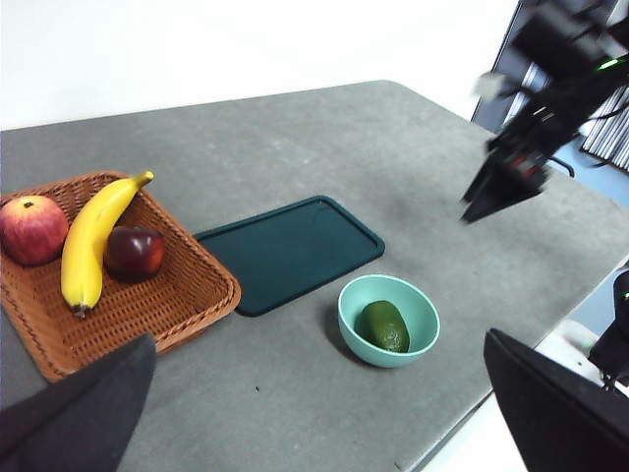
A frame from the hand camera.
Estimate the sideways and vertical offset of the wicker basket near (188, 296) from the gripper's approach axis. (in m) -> Left: 0.158 m, down: 0.180 m
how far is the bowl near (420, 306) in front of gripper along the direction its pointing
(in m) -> 0.381 m
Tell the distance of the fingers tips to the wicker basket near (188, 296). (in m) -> 0.435 m
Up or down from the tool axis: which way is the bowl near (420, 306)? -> Down
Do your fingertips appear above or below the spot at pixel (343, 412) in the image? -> Above
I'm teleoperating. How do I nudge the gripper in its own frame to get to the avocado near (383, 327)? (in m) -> Right: 0.070 m, down: 0.206 m, forward: 0.337 m
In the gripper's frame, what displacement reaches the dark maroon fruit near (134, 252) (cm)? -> Left: 21.1 cm, down: 12.1 cm, forward: 35.7 cm
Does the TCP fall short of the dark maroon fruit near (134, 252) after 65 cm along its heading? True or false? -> False
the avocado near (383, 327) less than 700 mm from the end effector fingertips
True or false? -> True
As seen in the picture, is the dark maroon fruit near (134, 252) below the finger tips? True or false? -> False
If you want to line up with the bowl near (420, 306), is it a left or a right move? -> Right
